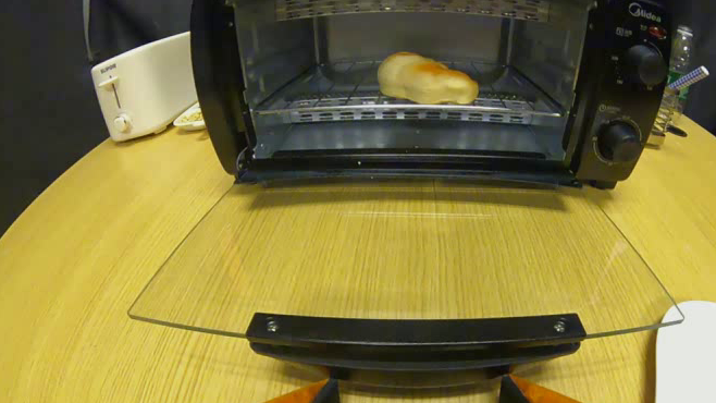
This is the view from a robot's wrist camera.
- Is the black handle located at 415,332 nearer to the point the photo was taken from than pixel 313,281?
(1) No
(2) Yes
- 2
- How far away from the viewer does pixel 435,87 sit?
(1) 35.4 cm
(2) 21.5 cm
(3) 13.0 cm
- 2
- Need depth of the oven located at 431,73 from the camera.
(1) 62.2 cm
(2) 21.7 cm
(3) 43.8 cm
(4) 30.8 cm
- 2
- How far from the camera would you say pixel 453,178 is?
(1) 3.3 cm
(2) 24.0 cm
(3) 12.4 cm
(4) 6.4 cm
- 2
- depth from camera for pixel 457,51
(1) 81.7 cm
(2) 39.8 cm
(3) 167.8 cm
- 2
